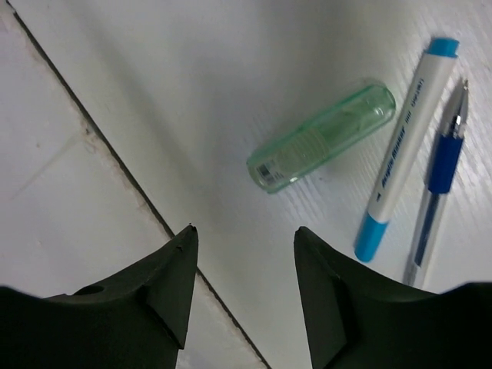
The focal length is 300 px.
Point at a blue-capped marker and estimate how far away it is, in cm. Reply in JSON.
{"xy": [407, 146], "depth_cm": 15.2}
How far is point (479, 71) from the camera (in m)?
0.133
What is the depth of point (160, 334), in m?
0.083
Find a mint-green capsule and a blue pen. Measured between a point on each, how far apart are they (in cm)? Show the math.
Mint-green capsule: at (323, 137), depth ≈ 15.9 cm
Blue pen: at (434, 184), depth ≈ 15.3 cm
Difference across the image ≈ 6.1 cm
Depth difference = 15.9 - 15.3 = 0.6 cm
Straight-line distance = √(difference across the image² + depth difference²) = √(6.1² + 0.6²) = 6.1 cm
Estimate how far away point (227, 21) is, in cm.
15.9
